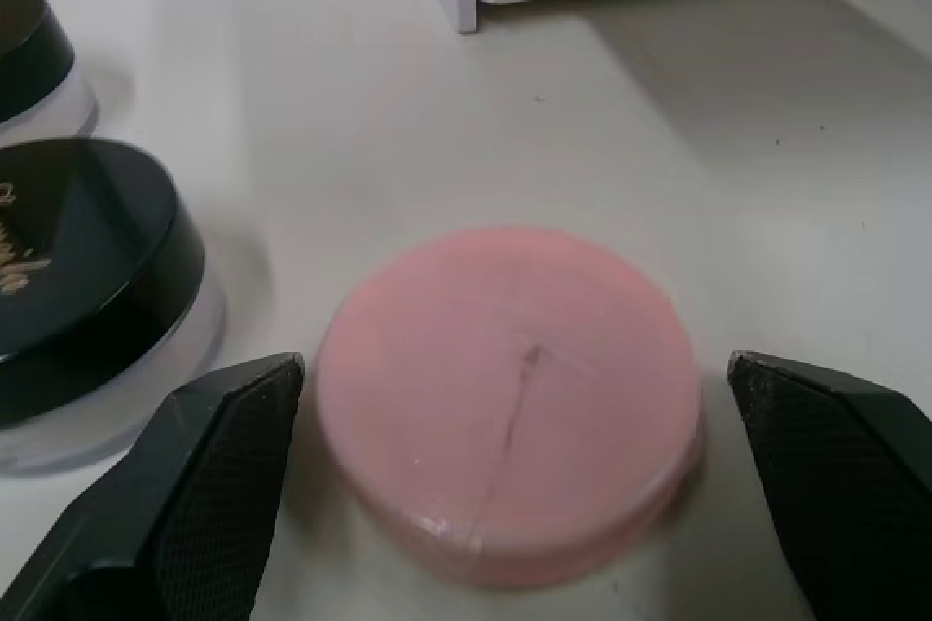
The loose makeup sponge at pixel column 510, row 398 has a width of 5.4 cm.
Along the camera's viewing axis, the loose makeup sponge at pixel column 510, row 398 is 8.8 cm out.
